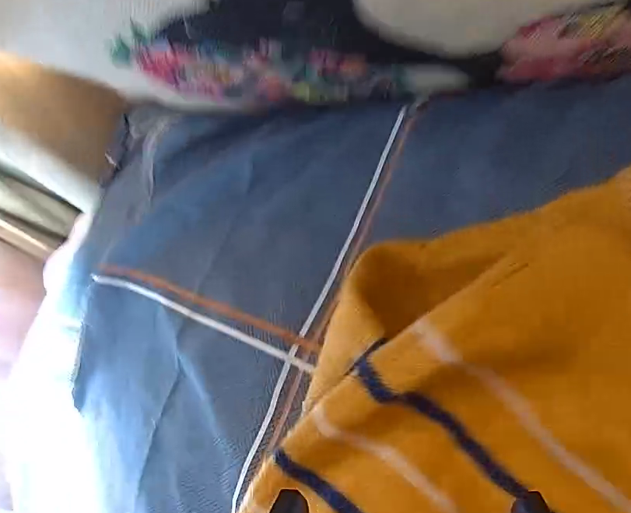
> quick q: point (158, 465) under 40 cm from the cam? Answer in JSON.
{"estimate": true}
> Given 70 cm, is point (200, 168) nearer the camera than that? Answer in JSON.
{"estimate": true}
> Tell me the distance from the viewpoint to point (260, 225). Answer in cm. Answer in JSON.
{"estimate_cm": 29.0}
